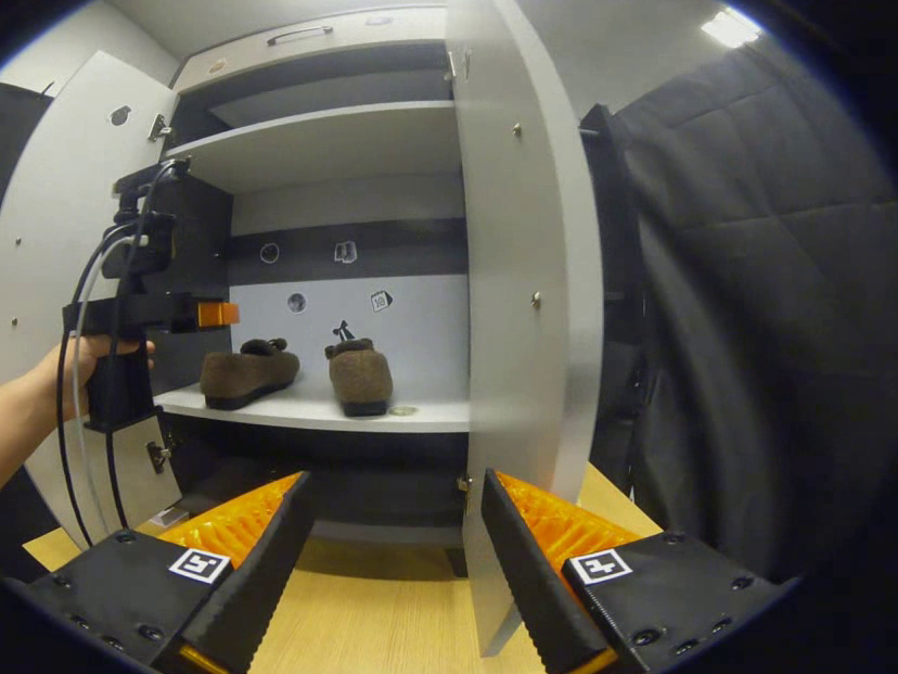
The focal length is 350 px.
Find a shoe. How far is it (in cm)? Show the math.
Position in the image: (358, 367)
Opposite edges: (332, 383), (389, 372)
Size in pixels = √((389 - 332)² + (383 - 372)²) = 58 px
Actual size ≈ 7.2 cm
Depth = focal length × actual size / size in pixels = 350 × 7.2 / 58 = 43.4 cm
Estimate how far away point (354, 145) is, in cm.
48.5
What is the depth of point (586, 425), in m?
0.116
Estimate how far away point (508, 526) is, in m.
0.101
